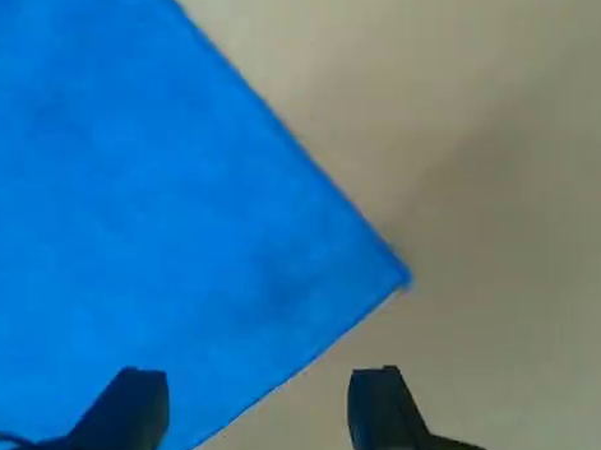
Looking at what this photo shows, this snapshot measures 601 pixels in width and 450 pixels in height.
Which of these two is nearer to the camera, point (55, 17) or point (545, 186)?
point (55, 17)

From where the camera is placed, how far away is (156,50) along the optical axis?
207mm

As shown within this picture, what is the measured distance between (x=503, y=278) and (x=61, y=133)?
21.7cm

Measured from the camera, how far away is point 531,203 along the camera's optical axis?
232mm

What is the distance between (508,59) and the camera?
21.3 centimetres

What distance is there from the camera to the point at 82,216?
0.227 metres

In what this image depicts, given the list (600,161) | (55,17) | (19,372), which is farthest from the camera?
(19,372)

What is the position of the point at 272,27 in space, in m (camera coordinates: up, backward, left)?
(0.083, -0.207, 0.012)

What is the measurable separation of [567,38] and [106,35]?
0.641 feet

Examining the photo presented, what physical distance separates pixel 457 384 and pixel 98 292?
0.621 ft

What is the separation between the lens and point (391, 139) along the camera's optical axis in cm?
22.2

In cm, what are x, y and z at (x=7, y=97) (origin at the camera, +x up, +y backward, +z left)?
(5.5, -21.1, 12.7)

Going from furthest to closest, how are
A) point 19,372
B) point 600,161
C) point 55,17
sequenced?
point 19,372
point 600,161
point 55,17

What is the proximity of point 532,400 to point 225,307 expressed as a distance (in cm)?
17.2

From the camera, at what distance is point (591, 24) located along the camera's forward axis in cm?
21.0

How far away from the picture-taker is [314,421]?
265 millimetres

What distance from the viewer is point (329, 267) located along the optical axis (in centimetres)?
23.8

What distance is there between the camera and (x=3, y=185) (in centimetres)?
22.2

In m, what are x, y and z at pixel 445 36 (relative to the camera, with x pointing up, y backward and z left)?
(0.080, -0.210, -0.062)

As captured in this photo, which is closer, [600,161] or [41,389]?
[600,161]

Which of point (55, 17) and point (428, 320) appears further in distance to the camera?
point (428, 320)

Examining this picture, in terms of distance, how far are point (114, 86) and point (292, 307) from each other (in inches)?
5.15

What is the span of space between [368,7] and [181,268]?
14.4 centimetres
